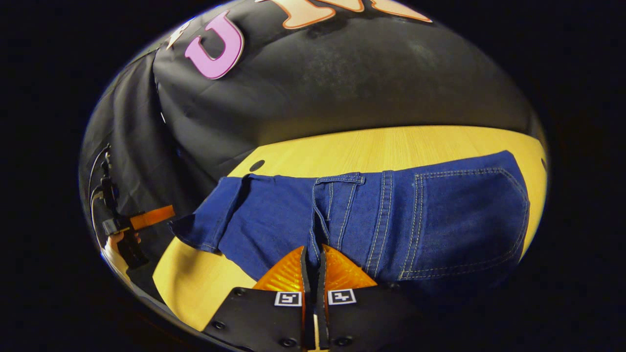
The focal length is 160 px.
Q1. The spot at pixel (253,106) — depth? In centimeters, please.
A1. 42.5 cm

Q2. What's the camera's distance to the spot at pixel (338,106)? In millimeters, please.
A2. 347 mm

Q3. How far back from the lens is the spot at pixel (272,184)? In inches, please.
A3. 11.0 in

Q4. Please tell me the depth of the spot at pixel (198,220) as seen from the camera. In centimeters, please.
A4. 24.5 cm

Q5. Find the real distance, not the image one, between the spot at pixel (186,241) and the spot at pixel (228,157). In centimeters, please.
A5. 50.1 cm

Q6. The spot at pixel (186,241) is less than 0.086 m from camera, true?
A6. no

